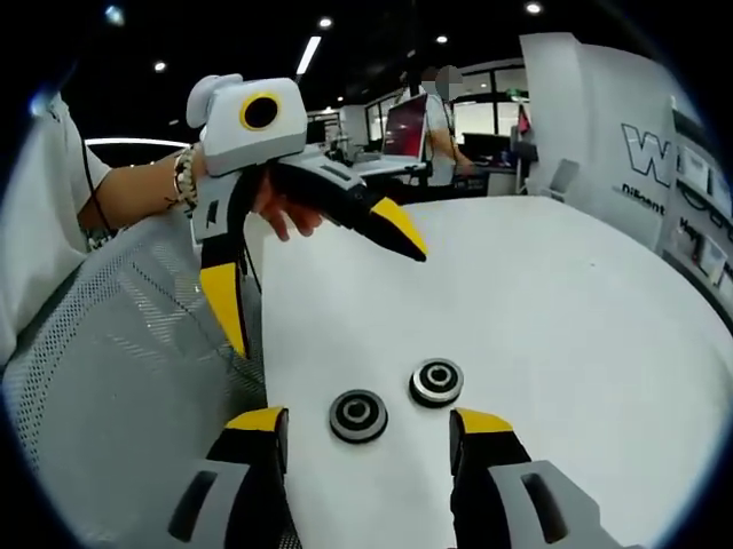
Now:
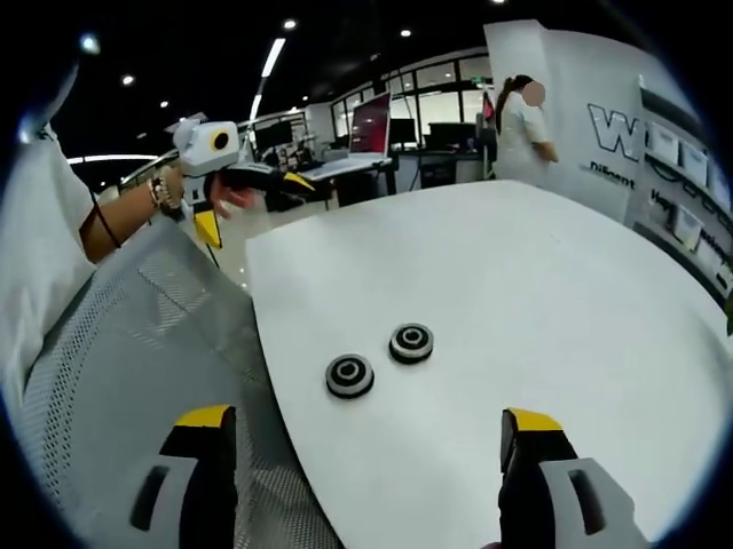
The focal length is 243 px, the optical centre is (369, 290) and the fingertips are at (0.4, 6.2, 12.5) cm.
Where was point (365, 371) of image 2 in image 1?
[378, 413]
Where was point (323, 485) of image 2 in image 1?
[313, 531]
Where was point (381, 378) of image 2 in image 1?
[396, 422]
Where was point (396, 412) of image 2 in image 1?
[410, 461]
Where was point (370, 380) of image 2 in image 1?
[383, 424]
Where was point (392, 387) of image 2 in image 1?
[408, 432]
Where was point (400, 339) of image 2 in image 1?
[424, 377]
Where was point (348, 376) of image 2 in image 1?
[357, 419]
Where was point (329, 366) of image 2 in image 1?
[334, 402]
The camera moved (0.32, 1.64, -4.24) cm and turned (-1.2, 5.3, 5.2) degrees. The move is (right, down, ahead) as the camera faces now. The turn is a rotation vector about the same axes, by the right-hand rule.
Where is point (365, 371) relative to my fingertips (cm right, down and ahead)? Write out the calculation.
Same point in image 1: (378, 413)
Lens distortion: too large to triangulate
Estimated depth ~ 20.8 cm
Right of the camera ~ -0.3 cm
Down from the camera ~ 7.2 cm
From the fingertips = (right, down, depth) - fingertips = (-0.3, 7.2, 20.8) - (0.4, 6.2, 12.5) = (-0.7, 1.0, 8.3) cm
Between the fingers? no
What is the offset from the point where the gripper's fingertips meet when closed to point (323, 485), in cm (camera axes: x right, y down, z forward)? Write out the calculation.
Same point in image 1: (313, 531)
Lens distortion: too large to triangulate
Estimated depth ~ 14.0 cm
Right of the camera ~ -3.5 cm
Down from the camera ~ 15.0 cm
From the fingertips = (right, down, depth) - fingertips = (-3.5, 15.0, 14.0) - (0.4, 6.2, 12.5) = (-3.9, 8.8, 1.5) cm
Between the fingers? no
